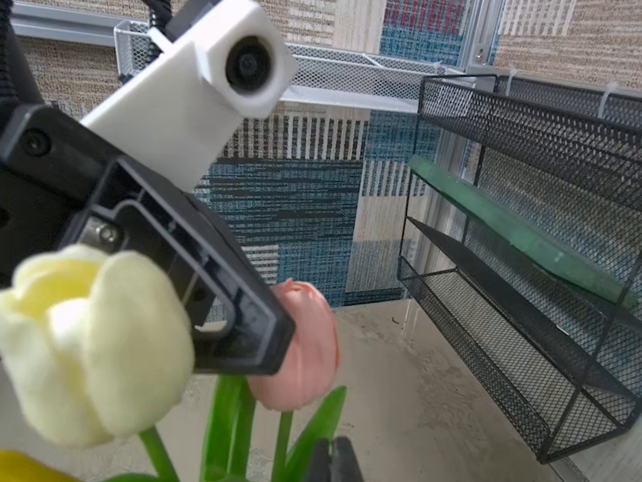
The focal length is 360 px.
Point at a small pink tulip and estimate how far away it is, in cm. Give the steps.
Pixel: (303, 377)
Edges: (282, 411), (315, 288)
Span in pixels = √((315 - 282)² + (411 - 288)²) = 127 px
Actual span ≈ 3.8 cm
Distance = focal length · actual span / span in pixels = 360 · 3.8 / 127 = 10.8 cm
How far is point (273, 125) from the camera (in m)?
0.555
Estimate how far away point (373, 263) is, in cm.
73.6
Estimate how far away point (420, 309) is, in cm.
71.0
